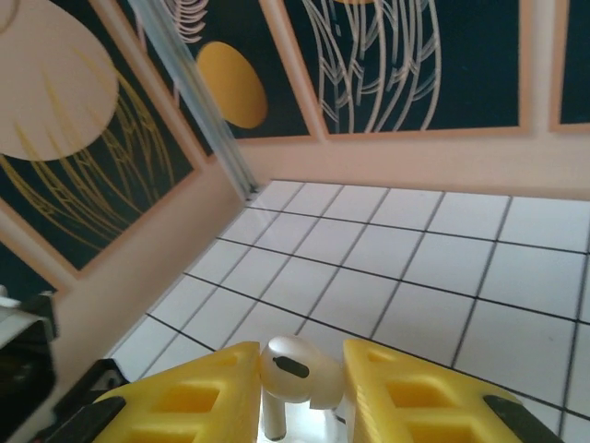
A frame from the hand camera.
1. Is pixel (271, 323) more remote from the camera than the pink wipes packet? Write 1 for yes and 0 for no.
I can't find the pink wipes packet in this picture.
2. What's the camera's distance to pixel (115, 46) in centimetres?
about 64.6 cm
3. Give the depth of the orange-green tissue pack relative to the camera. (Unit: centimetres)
I don't see the orange-green tissue pack anywhere in the frame.
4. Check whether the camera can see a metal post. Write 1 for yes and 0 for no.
1
